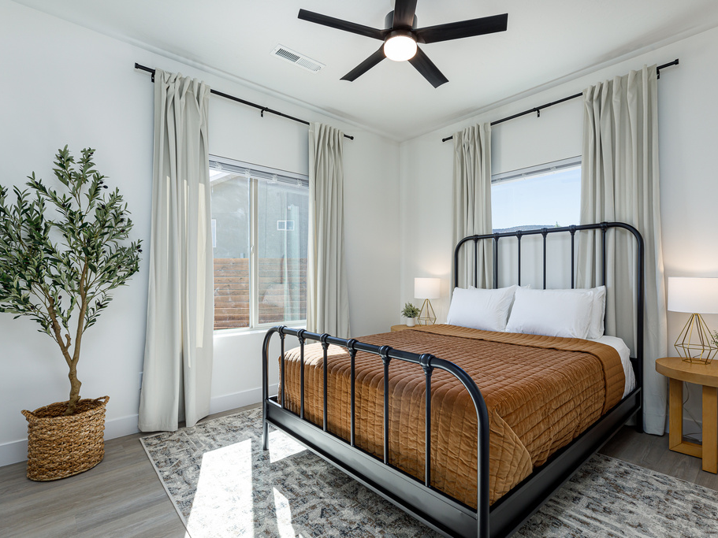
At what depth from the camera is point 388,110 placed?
12.8ft

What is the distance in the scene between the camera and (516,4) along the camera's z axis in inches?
90.9

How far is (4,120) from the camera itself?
7.82 ft

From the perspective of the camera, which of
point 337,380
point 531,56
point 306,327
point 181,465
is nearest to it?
point 337,380

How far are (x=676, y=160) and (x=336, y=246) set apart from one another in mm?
2938

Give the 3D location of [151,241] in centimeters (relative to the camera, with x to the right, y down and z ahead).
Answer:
(-153, -20, 281)

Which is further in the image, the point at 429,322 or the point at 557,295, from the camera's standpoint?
the point at 429,322

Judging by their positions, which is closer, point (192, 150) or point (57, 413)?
point (57, 413)

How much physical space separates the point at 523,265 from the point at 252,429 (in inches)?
109

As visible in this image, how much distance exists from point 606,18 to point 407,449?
296cm

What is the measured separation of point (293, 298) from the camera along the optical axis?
377 centimetres

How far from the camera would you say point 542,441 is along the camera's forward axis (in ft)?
5.14

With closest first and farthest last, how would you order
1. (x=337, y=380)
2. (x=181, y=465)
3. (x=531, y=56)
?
(x=337, y=380)
(x=181, y=465)
(x=531, y=56)

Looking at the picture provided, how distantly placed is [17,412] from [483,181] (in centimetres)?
405

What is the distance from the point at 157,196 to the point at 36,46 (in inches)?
44.0

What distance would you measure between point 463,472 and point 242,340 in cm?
249

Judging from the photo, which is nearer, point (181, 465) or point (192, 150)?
point (181, 465)

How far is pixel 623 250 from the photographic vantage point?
110 inches

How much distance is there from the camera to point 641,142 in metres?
2.71

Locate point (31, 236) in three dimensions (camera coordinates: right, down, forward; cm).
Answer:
(-190, -19, 224)

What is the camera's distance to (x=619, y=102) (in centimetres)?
281

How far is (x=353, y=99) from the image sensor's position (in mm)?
3657

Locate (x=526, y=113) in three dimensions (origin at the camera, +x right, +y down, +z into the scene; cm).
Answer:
(159, -147, 343)
